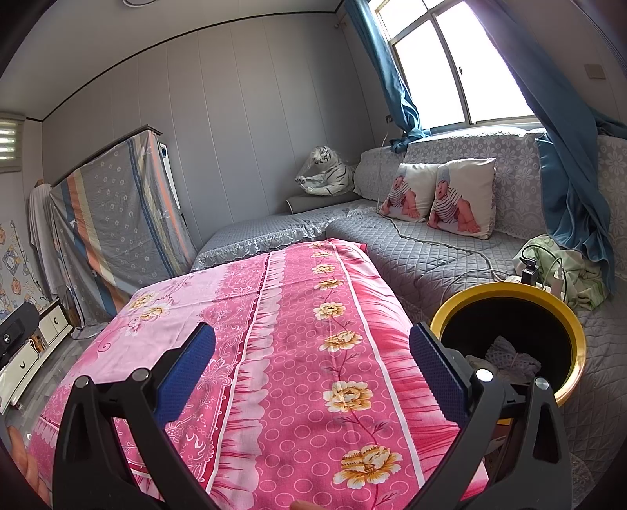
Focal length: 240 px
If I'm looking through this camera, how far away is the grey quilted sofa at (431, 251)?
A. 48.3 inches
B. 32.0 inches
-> B. 32.0 inches
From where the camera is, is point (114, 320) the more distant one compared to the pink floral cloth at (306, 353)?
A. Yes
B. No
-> A. Yes
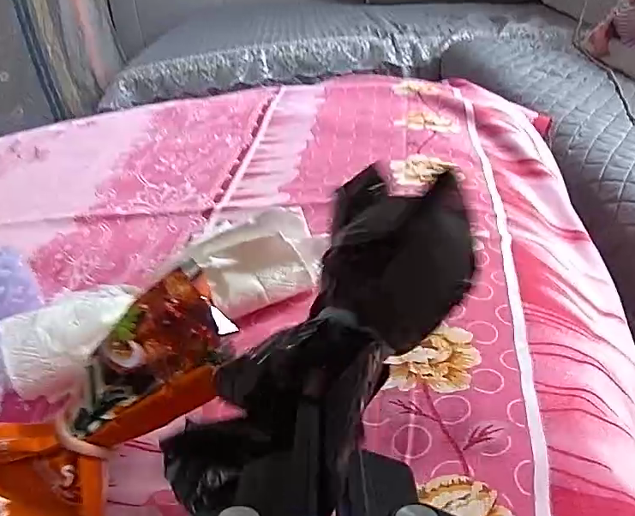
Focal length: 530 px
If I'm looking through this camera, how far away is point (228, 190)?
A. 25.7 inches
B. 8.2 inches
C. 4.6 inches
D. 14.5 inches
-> D. 14.5 inches
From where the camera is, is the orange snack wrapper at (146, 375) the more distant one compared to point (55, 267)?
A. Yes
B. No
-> B. No
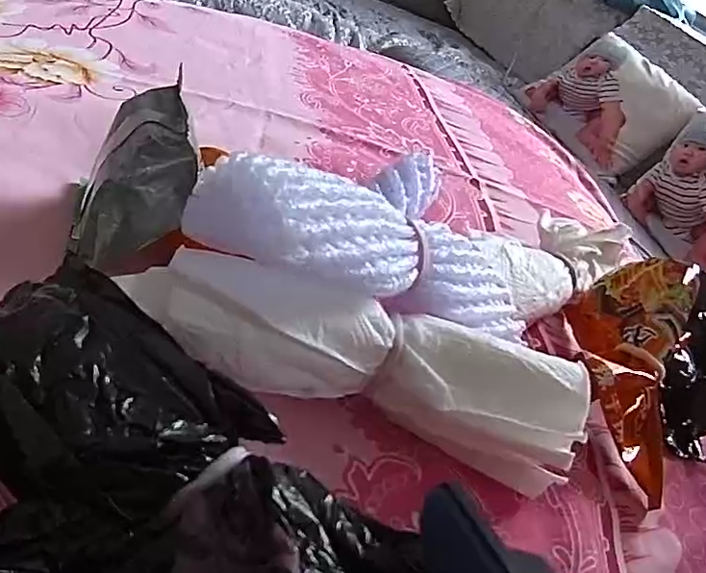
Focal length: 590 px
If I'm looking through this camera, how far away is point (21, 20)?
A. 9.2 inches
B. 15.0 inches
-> B. 15.0 inches
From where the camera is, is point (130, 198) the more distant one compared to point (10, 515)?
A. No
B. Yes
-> B. Yes
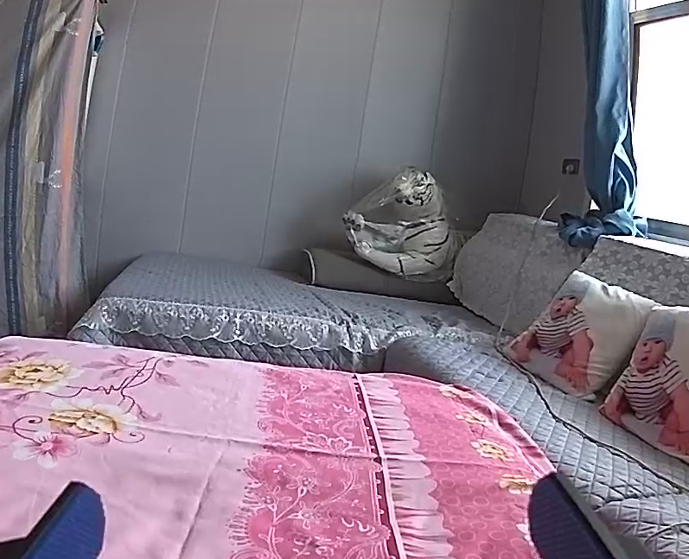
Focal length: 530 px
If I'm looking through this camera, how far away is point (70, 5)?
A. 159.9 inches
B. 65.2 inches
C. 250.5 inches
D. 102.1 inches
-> B. 65.2 inches
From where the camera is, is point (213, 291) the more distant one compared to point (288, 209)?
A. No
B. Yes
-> A. No
